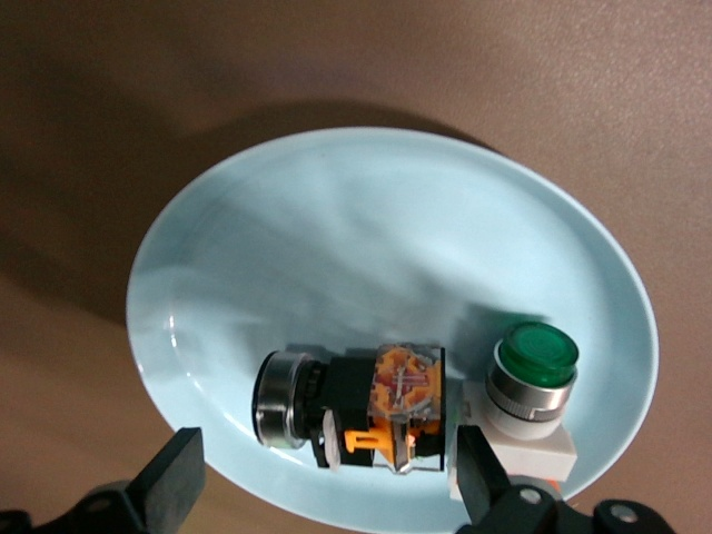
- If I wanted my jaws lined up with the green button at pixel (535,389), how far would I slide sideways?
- right 6.4 cm
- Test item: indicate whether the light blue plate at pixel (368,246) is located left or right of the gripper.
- right
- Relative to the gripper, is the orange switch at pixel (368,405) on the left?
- no
